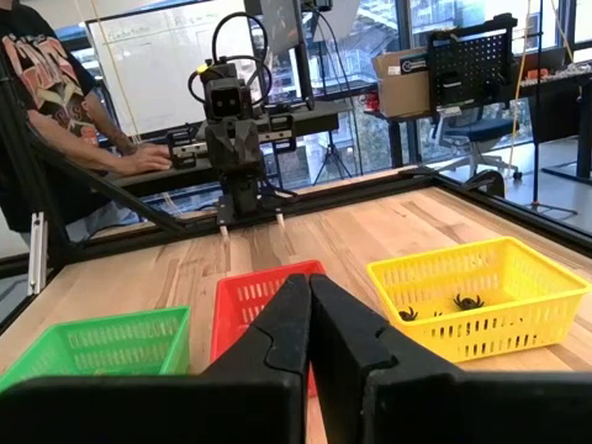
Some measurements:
Measured point to point, the surface at column 521, row 152 and the surface at column 501, row 38 are 1.59 m apart.
In the depth comparison of the surface at column 586, row 46 and the surface at column 40, row 169, the closer one is the surface at column 40, row 169.
The z-distance from the camera to the surface at column 501, row 38 is 2.24 m.
The vector from the surface at column 397, row 149 to the surface at column 40, row 169 has a length of 2.36 m.
